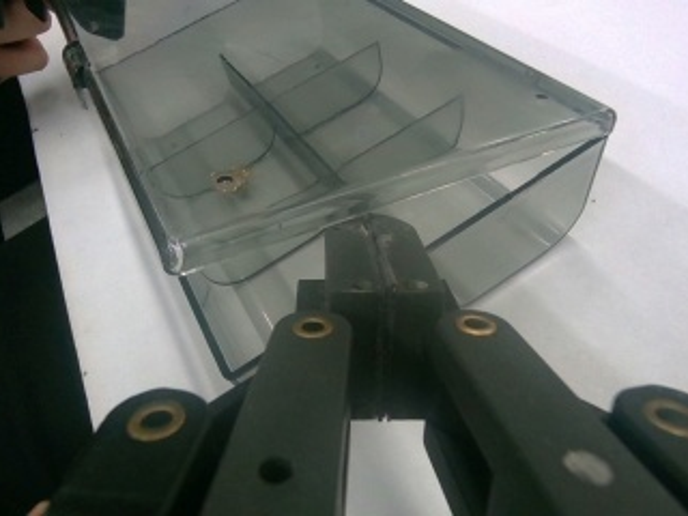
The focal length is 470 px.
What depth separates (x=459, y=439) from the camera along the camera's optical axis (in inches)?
2.70

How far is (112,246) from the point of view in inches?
8.25

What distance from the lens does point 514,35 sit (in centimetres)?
23.9

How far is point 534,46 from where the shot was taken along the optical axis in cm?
23.1

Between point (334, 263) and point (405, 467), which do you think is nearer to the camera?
point (334, 263)

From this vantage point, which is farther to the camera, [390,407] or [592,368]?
[592,368]

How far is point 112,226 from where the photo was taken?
0.714 ft

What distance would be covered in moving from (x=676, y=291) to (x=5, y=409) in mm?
318

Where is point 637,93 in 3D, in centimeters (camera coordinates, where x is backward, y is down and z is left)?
(-19.8, -6.9, -12.3)

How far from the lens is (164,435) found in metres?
0.055

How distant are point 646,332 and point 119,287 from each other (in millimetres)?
192

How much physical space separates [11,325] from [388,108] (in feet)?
0.859

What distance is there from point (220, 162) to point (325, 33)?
9.7 centimetres

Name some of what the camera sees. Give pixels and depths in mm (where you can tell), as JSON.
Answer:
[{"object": "small brass-coloured ring", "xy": [228, 181]}, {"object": "lid", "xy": [340, 119], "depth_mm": 224}]

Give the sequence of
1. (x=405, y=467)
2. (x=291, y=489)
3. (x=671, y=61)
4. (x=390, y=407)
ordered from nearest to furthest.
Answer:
(x=291, y=489)
(x=390, y=407)
(x=405, y=467)
(x=671, y=61)

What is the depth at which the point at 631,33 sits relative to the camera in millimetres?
221

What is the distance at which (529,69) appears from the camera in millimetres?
147

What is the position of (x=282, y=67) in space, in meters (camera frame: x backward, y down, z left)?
(-0.259, -0.106, 0.034)
